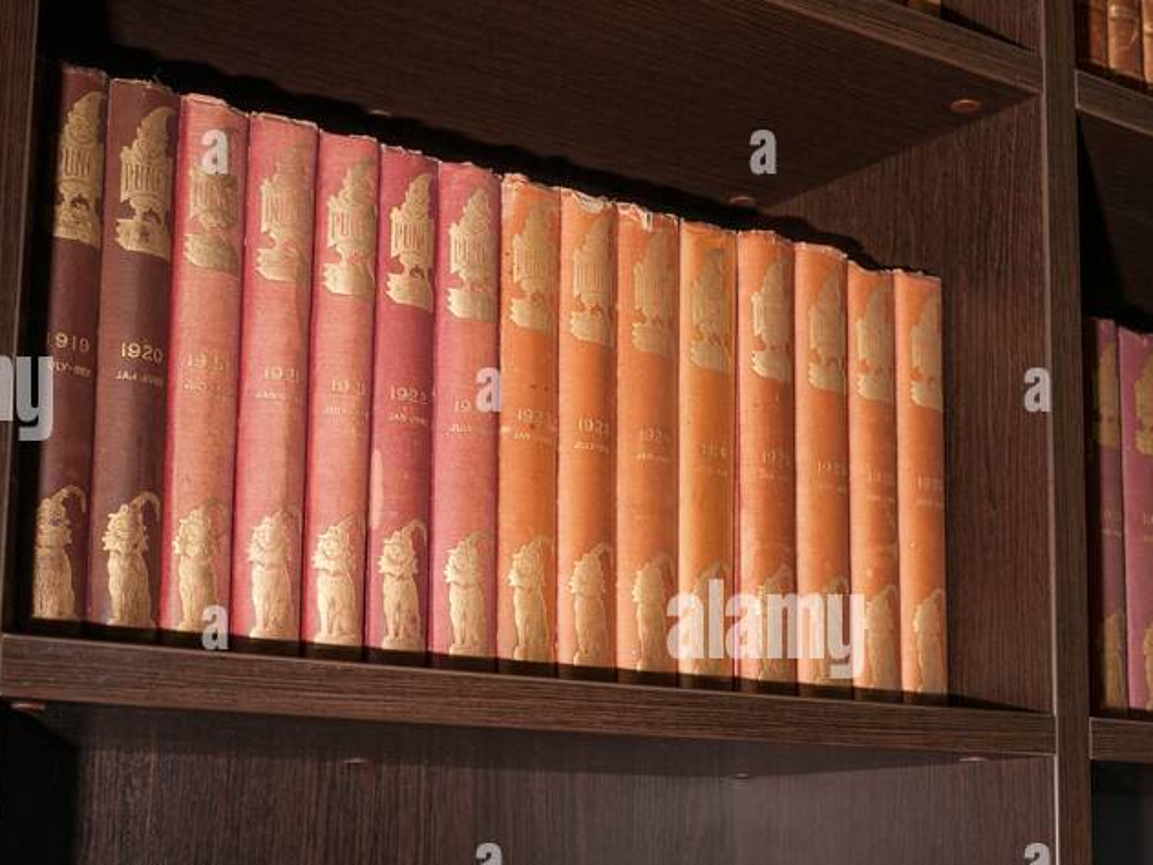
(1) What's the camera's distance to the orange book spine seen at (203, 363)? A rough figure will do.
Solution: roughly 43 inches
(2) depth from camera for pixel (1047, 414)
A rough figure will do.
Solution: roughly 53 inches
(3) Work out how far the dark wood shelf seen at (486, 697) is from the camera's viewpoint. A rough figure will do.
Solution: roughly 44 inches
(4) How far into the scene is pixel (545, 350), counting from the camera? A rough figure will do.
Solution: roughly 48 inches
